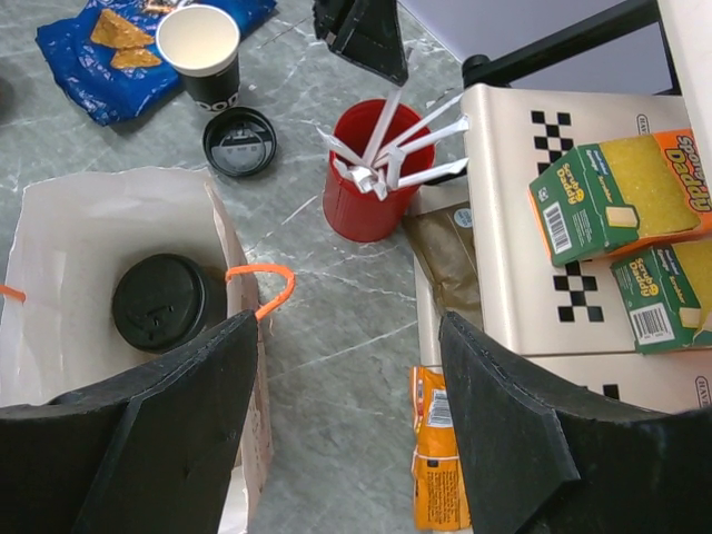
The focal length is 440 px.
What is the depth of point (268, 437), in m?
0.465
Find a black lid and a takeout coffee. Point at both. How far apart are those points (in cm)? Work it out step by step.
Black lid: at (238, 138), depth ≈ 56.9 cm
Takeout coffee: at (196, 36), depth ≈ 48.9 cm
Offset across the image ≈ 9.7 cm
Depth offset = 56.9 - 48.9 = 8.0 cm
Total distance = sqrt(offset across the image^2 + depth offset^2) = sqrt(9.7^2 + 8.0^2) = 12.6 cm
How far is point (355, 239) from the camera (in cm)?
56.0
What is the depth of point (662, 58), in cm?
47.8
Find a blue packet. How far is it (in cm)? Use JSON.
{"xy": [115, 95], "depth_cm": 54.5}
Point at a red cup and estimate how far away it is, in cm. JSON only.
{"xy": [359, 217], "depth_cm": 48.6}
